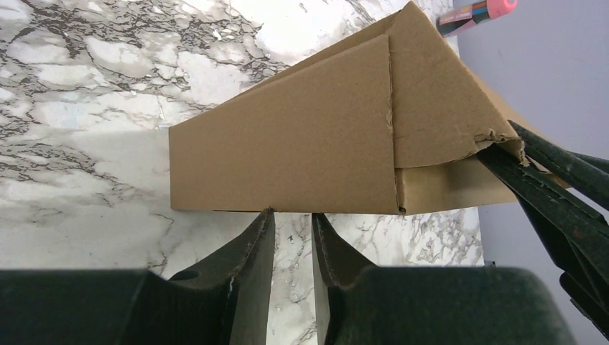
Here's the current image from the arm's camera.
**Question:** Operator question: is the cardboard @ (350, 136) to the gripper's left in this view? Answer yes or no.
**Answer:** no

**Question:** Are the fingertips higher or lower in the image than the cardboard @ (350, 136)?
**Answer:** lower

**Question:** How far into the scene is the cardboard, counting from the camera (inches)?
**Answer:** about 4.4 inches

